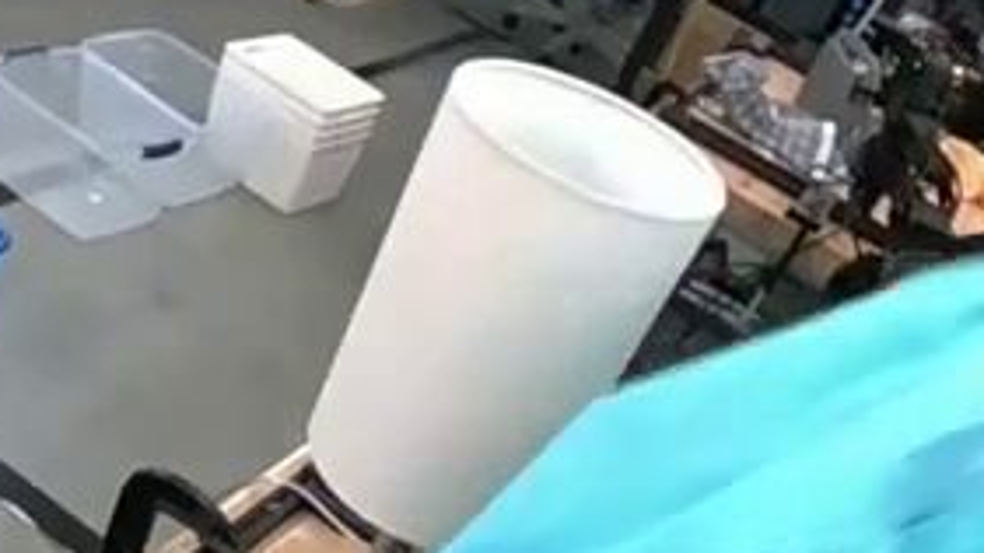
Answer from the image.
the lamp shade at (x=562, y=201) width (real) = 14.7 cm
approx. length of the lamp shade at (x=562, y=201) = 28.0 cm
distance between the lamp shade at (x=562, y=201) and the turquoise garment at (x=905, y=453) = 23.5 cm
the turquoise garment at (x=905, y=453)/the lamp shade at (x=562, y=201) farther from lens = the lamp shade
